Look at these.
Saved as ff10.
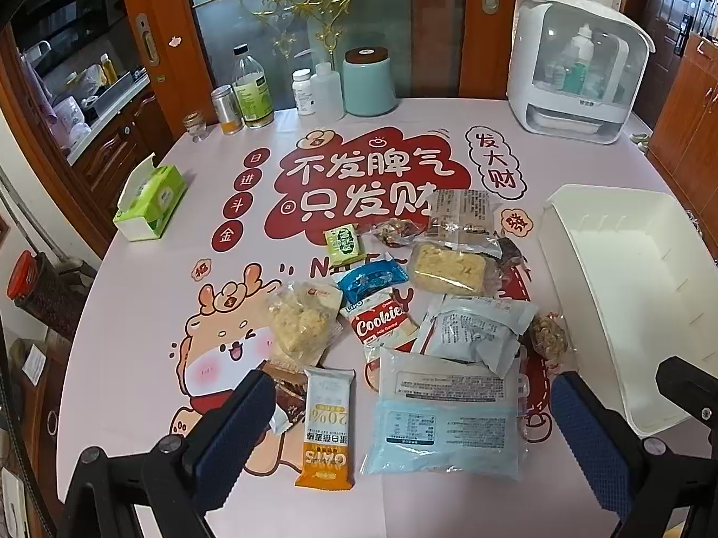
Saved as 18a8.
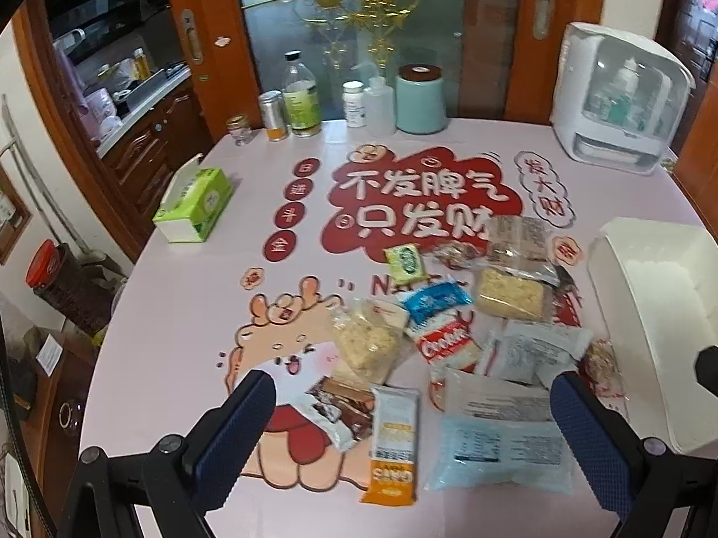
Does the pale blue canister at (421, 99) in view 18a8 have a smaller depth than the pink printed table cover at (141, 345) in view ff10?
No.
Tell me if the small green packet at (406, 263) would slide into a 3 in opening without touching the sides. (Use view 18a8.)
Yes.
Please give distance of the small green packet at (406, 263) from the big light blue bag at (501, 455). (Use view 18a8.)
~10 in.
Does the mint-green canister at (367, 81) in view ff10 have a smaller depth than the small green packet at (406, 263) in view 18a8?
No.
